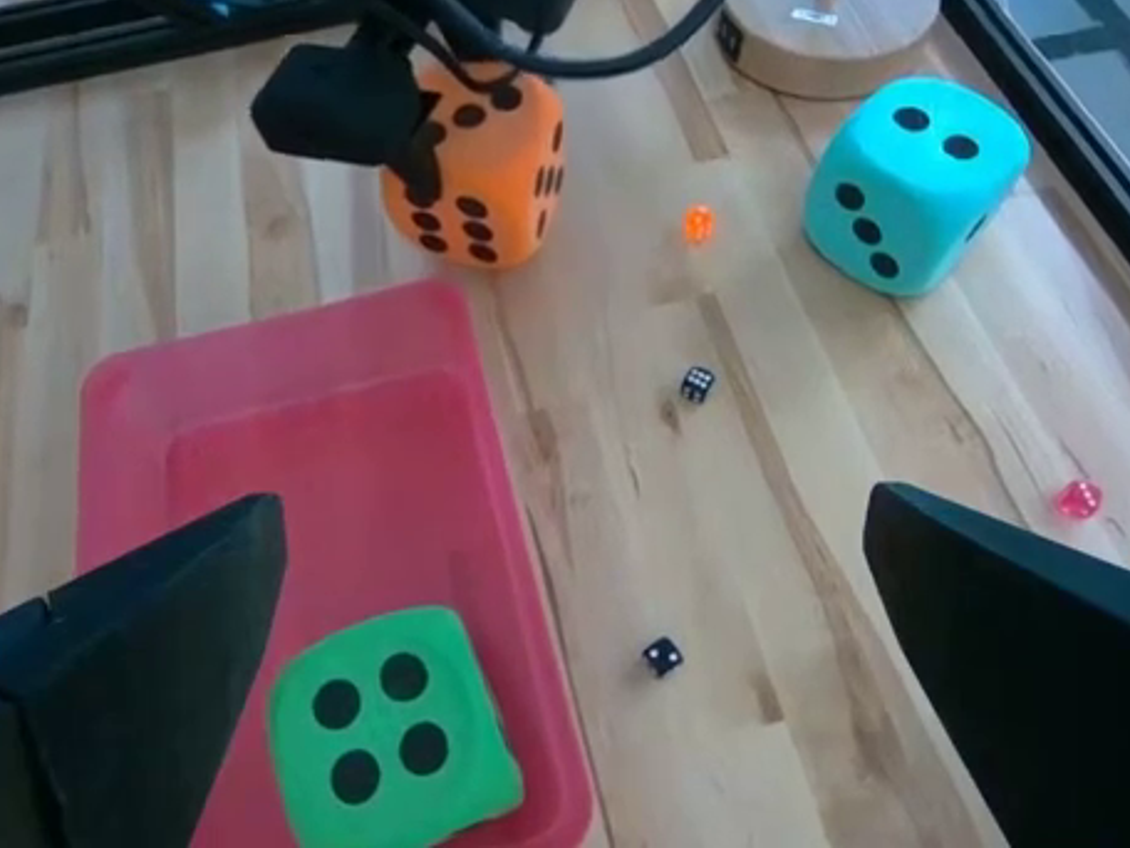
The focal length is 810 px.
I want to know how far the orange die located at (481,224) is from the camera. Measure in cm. 42.1
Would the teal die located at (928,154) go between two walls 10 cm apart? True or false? True.
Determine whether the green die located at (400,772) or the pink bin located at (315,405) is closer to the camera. green die
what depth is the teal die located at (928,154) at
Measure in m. 0.393
